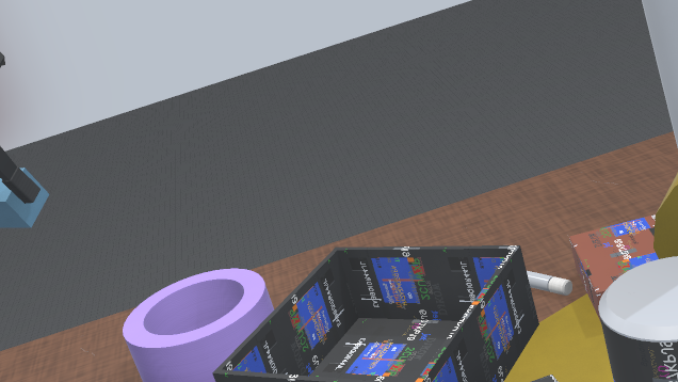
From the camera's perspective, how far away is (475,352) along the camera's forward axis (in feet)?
2.00

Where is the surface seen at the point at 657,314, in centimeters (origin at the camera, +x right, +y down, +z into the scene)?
(13.1, 5.1, 43.6)

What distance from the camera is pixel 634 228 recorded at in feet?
2.33

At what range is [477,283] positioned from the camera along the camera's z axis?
0.69m

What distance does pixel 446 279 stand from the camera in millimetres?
704

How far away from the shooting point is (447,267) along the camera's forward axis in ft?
2.29

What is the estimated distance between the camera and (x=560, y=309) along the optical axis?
2.289 feet

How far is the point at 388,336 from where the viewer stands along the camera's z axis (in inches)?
28.46

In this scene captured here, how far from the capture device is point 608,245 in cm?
70.0

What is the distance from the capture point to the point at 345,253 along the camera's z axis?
2.418 feet

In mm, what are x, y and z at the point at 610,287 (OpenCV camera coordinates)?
(120, 43, 466)

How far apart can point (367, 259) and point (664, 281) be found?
29.8cm

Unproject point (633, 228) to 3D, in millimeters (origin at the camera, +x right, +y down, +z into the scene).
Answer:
(198, 25, 711)
